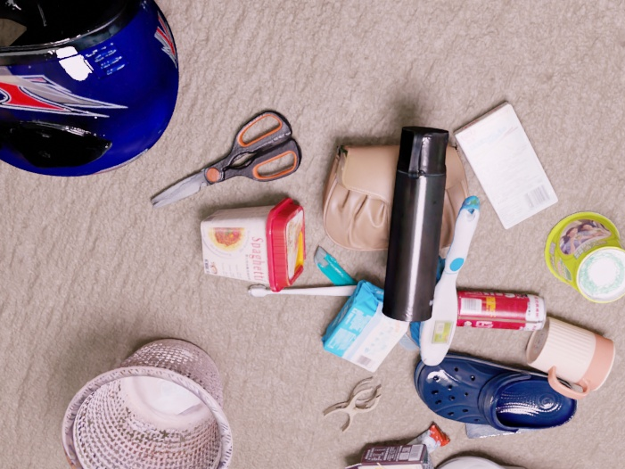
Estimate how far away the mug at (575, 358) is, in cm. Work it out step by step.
Opposite edges: (527, 341), (608, 375)
True size across the line of sight ≈ 13.1 cm
Size in the image = √((608 - 527)² + (375 - 341)²) = 88 px
Focal length ≈ 820 px
Distance = focal length · true size / size in the image = 820 · 13.1 / 88 = 122.1 cm
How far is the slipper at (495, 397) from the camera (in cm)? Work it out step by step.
Opposite edges: (414, 376), (574, 414)
True size across the line of sight ≈ 24.6 cm
Size in the image = √((574 - 414)² + (414 - 376)²) = 164 px
Distance = focal length · true size / size in the image = 820 · 24.6 / 164 = 123.0 cm
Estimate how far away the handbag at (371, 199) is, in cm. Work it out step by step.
Opposite edges: (323, 194), (469, 194)
True size across the line of sight ≈ 19.9 cm
Size in the image = 469 - 323 = 146 px
Distance = focal length · true size / size in the image = 820 · 19.9 / 146 = 111.8 cm
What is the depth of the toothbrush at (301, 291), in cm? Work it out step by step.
Opposite edges: (247, 290), (354, 290)
True size across the line of sight ≈ 15.7 cm
Size in the image = 354 - 247 = 107 px
Distance = focal length · true size / size in the image = 820 · 15.7 / 107 = 120.3 cm
